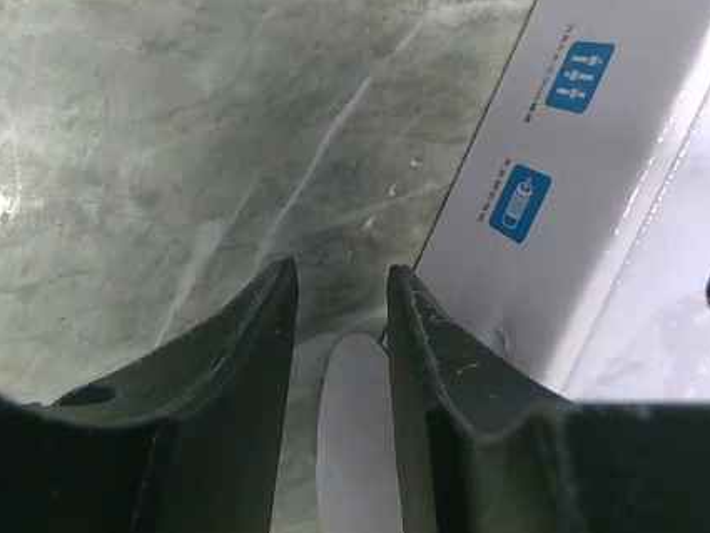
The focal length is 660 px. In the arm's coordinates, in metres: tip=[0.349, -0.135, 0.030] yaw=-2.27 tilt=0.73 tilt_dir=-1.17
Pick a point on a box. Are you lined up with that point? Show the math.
Box: at (672, 223)
Where the gripper would land, going straight down: (317, 254)
Gap right in the image ≈ 0.050 m
Gap up in the image ≈ 0.021 m
Image right, in the arm's axes = (cos(yaw), sin(yaw)) = (cos(-2.27), sin(-2.27)) = (-0.644, -0.765)
Image up, in the arm's axes = (-sin(yaw), cos(yaw)) = (0.765, -0.644)
Move = gap right × image right + gap up × image up = 0.050 × (-0.644, -0.765) + 0.021 × (0.765, -0.644) = (-0.016, -0.052) m
New position = tip + move = (0.349, -0.135) + (-0.016, -0.052) = (0.333, -0.187) m
Length of the move = √((-0.016)² + (-0.052)²) = 0.054 m
Lined up (within 0.02 m)? 0.054 ≥ 0.02, so no
